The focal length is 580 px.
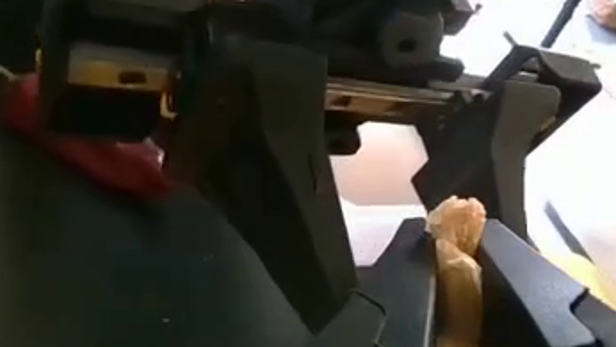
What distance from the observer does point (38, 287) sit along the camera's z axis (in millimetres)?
338

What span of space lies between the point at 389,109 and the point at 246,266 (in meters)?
0.220

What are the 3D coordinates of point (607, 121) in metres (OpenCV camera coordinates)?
(1.712, -0.292, 3.076)

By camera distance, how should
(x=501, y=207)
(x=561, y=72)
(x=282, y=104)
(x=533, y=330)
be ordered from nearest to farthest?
(x=533, y=330) < (x=282, y=104) < (x=501, y=207) < (x=561, y=72)

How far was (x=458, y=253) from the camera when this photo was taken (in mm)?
92

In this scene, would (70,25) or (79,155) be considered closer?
(70,25)

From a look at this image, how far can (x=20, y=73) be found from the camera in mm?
464

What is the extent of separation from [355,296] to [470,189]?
0.376ft

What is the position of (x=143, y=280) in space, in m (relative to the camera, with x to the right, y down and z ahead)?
(-0.093, 0.061, 0.360)

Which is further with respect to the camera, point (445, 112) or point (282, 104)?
point (445, 112)

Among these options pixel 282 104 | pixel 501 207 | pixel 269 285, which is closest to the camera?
pixel 282 104

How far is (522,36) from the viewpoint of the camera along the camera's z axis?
3364 mm

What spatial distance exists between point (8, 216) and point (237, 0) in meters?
0.266

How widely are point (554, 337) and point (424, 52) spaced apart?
0.137 meters

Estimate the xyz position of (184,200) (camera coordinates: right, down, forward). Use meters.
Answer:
(-0.082, 0.018, 0.419)

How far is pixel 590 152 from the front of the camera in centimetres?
270.0

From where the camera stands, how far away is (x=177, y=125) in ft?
0.533

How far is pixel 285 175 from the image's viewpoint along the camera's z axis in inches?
5.56

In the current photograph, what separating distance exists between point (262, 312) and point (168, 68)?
23.7 cm

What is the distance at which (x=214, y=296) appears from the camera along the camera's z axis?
36.4 cm

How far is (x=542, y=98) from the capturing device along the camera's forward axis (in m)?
0.184

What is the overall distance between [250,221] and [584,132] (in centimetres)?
307.4
